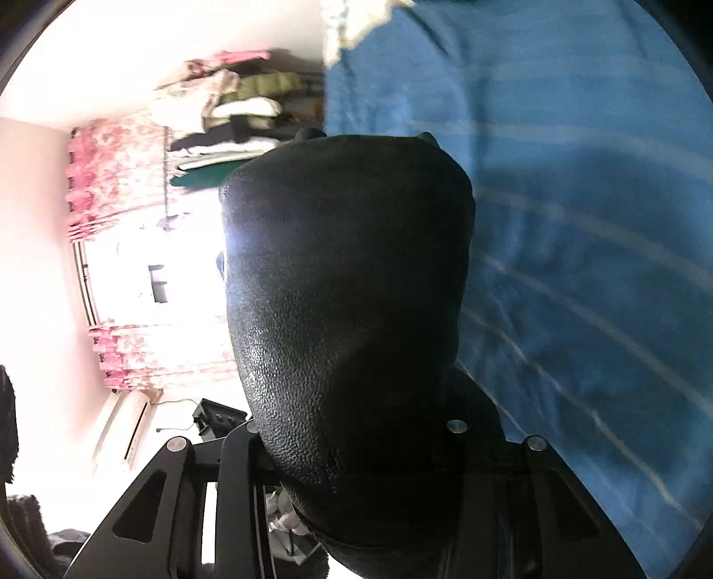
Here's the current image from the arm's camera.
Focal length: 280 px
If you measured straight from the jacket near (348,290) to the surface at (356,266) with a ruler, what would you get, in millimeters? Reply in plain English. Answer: The estimated distance from the surface at (356,266) to the jacket near (348,290) is 6 mm.
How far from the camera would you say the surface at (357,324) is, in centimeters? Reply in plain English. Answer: The distance from the camera to the surface at (357,324) is 7 cm.
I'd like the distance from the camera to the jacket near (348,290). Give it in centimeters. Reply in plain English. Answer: The estimated depth of the jacket near (348,290) from the camera is 7 cm.
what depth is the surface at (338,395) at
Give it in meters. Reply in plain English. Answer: From the lens, the surface at (338,395) is about 0.07 m away.
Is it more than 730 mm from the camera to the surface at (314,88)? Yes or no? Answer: yes
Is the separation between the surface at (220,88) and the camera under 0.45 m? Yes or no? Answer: no
